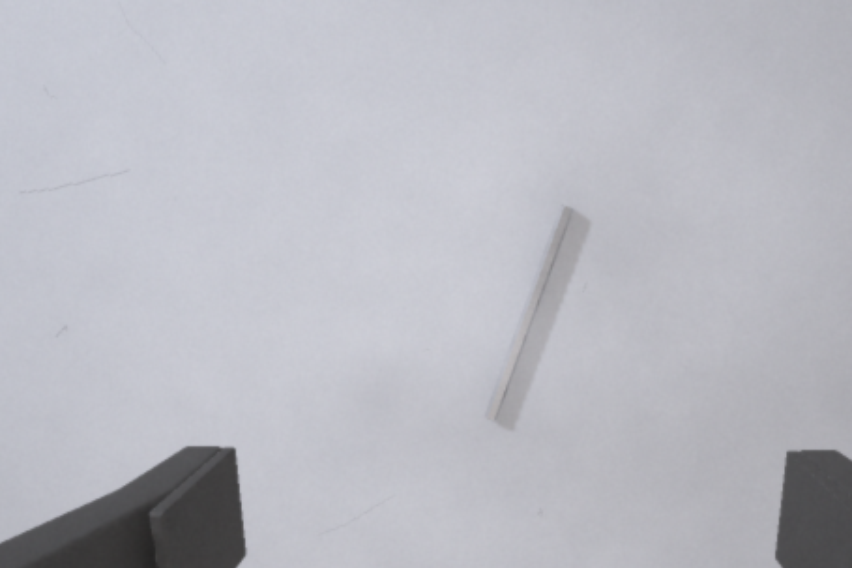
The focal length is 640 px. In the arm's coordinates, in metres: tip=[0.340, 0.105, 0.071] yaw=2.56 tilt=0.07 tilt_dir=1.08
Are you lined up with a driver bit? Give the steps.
Driver bit: pixel (528, 310)
Spot straight below the gripper: (510, 330)
Error right in the image ≈ 0.006 m
Error up in the image ≈ 0.009 m
Image right, in the arm's axes = (cos(yaw), sin(yaw)) = (cos(2.56), sin(2.56)) = (-0.836, 0.549)
Image up, in the arm's axes = (-sin(yaw), cos(yaw)) = (-0.549, -0.836)
Move = error right · image right + error up · image up = 0.006 · (-0.836, 0.549) + 0.009 · (-0.549, -0.836) = (-0.010, -0.004) m
New position = tip + move = (0.340, 0.105) + (-0.010, -0.004) = (0.330, 0.101) m
Distance to move = √((-0.010)² + (-0.004)²) = 0.011 m
Lined up (within 0.02 m)? 0.011 < 0.02, so yes
